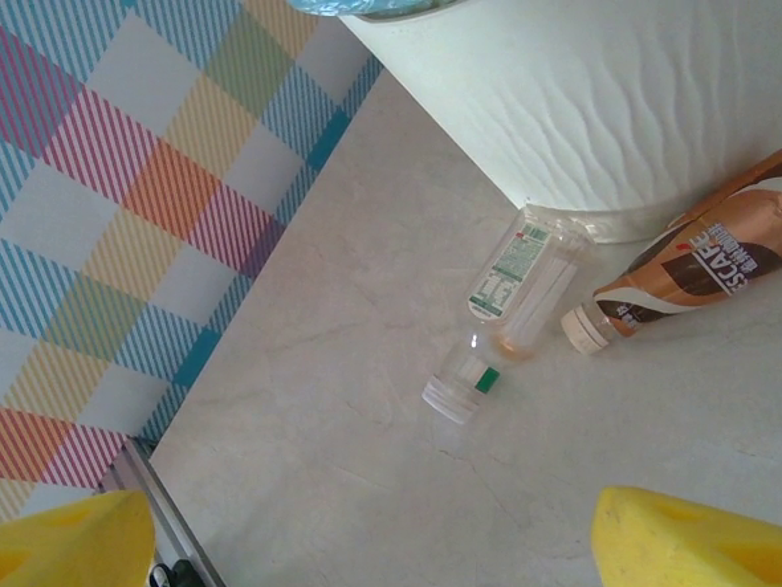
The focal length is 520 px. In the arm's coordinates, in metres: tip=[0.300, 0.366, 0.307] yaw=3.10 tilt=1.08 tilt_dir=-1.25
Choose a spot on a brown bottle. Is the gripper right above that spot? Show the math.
Brown bottle: at (732, 239)
Spot straight below the gripper: (652, 578)
Gap right in the picture ~ 0.094 m
Gap up in the picture ~ 0.166 m
Picture right, in the arm's axes = (cos(yaw), sin(yaw)) = (cos(3.10), sin(3.10)) = (-0.999, 0.042)
Picture up, in the arm's axes = (-sin(yaw), cos(yaw)) = (-0.042, -0.999)
Move = gap right * picture right + gap up * picture up = 0.094 * (-0.999, 0.042) + 0.166 * (-0.042, -0.999) = (-0.101, -0.162) m
Goal = tip + move = (0.300, 0.366) + (-0.101, -0.162) = (0.199, 0.204) m
Distance to move = sqrt((-0.101)**2 + (-0.162)**2) = 0.191 m
Lined up (within 0.02 m)? 0.191 >= 0.02, so no
